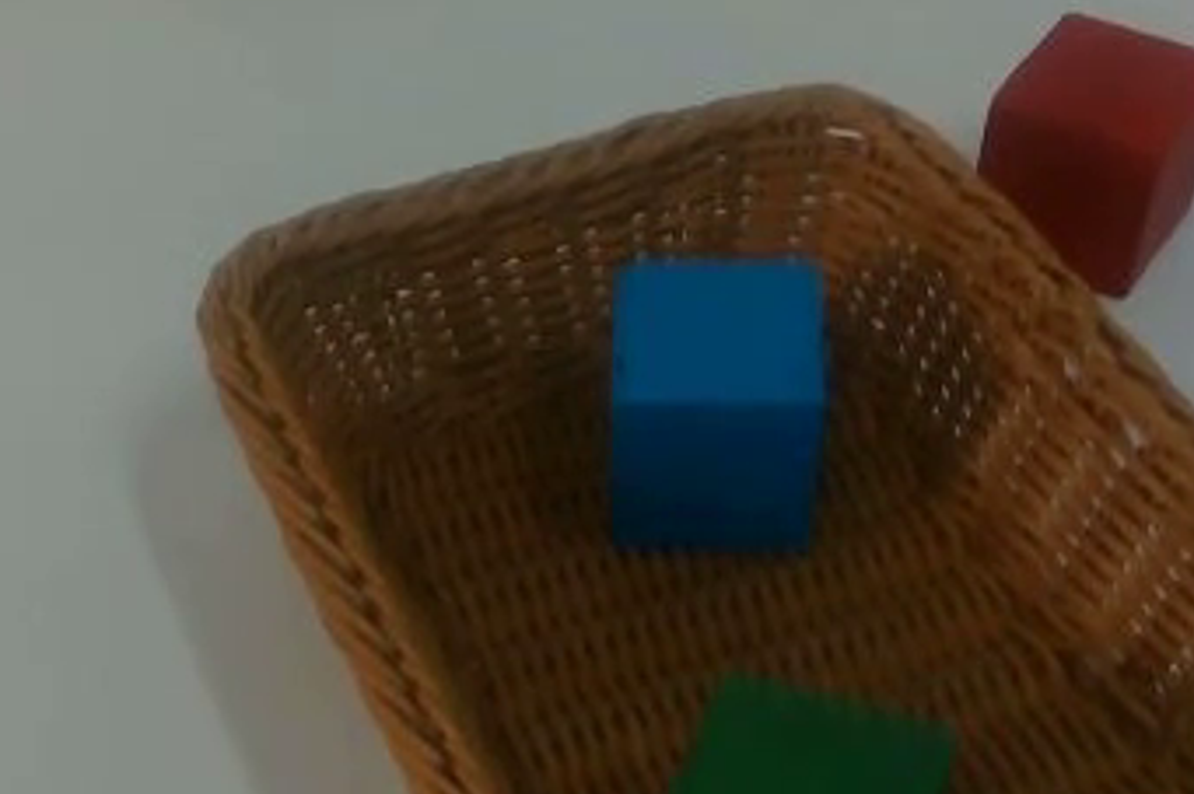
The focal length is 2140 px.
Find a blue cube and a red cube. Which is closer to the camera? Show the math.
Blue cube: at (719, 341), depth ≈ 50.3 cm
Red cube: at (1101, 124), depth ≈ 56.8 cm
Depths: 50.3 < 56.8
Closer: blue cube
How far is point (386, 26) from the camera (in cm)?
70.7
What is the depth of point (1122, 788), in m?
0.477
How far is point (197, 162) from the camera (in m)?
0.662
